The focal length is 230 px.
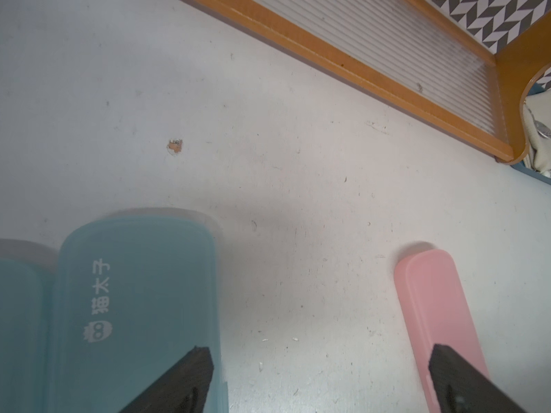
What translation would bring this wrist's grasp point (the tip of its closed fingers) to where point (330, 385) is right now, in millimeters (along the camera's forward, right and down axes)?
(77, 29, 75)

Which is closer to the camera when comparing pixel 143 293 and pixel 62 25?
pixel 143 293

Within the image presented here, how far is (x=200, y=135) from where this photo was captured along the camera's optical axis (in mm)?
194

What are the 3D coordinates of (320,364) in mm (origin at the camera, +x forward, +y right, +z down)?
(170, 35, 115)

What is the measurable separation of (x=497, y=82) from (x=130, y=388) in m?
0.580

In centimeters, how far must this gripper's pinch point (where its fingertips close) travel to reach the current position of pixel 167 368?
9.1

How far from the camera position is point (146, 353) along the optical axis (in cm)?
13.5

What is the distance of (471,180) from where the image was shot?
29.7cm

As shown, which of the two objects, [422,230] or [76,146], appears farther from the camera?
[422,230]

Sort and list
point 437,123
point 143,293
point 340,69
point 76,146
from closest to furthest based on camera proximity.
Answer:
point 143,293
point 76,146
point 340,69
point 437,123

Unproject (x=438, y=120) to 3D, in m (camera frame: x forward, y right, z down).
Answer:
(0.265, 0.202, -0.100)

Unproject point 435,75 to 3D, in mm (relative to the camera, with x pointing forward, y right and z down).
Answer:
(307, 226, -173)

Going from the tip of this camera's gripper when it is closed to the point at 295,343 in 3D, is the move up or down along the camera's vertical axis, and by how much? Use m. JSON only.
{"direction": "down", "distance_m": 0.042}

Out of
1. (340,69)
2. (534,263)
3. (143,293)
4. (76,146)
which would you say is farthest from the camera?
(534,263)

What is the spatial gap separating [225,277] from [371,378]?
145mm

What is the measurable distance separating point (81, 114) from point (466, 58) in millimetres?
497

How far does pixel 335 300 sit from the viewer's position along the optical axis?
0.618 ft

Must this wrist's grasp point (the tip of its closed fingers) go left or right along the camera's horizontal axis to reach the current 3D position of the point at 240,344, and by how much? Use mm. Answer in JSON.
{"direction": "left", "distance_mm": 37}

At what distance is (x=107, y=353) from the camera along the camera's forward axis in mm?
130

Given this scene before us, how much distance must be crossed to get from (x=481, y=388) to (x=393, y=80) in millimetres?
284

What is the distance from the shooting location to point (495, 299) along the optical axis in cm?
25.0

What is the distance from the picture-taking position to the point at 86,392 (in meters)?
0.123

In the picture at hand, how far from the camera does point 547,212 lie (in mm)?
350

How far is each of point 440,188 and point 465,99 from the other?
158 mm

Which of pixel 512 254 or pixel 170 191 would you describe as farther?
pixel 512 254

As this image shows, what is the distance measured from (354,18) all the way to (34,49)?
292 millimetres

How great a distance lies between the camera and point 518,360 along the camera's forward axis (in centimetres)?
23.5
